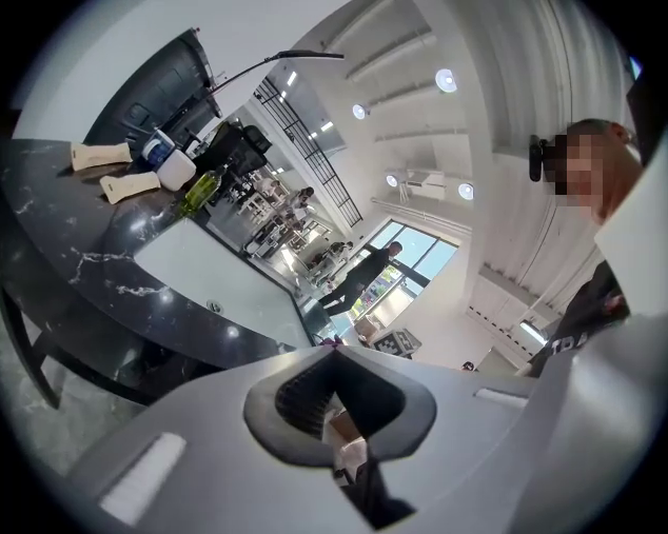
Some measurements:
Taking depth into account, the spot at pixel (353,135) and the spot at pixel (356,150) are 0.53 metres apart.
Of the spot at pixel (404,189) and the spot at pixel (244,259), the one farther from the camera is the spot at pixel (404,189).
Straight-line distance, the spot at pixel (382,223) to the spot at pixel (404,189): 1.52 metres.
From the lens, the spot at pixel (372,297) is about 4.79 metres away.
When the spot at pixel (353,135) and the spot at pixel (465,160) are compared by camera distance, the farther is the spot at pixel (353,135).
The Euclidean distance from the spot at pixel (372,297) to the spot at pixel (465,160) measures 4.58 metres.
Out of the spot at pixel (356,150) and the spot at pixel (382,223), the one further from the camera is the spot at pixel (382,223).
